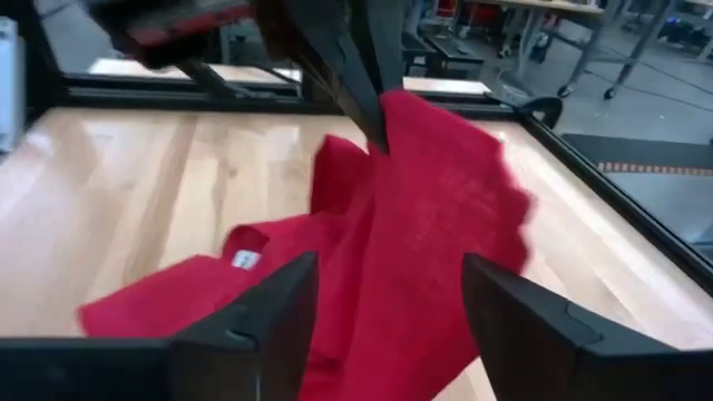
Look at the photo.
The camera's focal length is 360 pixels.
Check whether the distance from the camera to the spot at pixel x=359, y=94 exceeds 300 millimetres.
nope

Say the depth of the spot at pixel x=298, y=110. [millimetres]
Maybe 531 millimetres.

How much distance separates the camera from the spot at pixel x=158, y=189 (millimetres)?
371 millimetres.

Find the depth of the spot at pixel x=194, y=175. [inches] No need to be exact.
Roughly 16 inches.

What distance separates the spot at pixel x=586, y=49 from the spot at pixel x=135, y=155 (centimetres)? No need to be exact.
They're about 336 centimetres apart.

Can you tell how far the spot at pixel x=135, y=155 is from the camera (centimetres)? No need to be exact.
Roughly 41 centimetres from the viewpoint.

